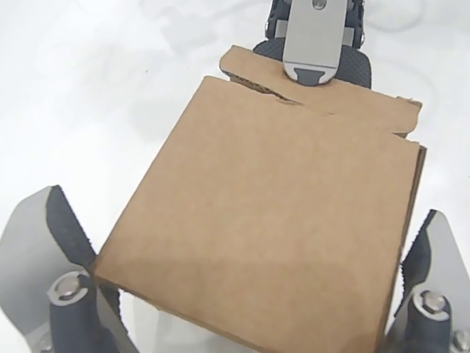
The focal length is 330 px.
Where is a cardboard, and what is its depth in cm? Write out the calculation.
Position in the image: (264, 227)
Endpoints: (156, 157), (400, 251)
Size in pixels = sqrt((400 - 156)^2 + (251 - 157)^2) = 261 px
Physical size ≈ 8.4 cm
Depth = focal length * physical size / size in pixels = 330 * 8.4 / 261 = 10.6 cm
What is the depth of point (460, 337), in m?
0.08
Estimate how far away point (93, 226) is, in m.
0.18
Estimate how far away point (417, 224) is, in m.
0.18
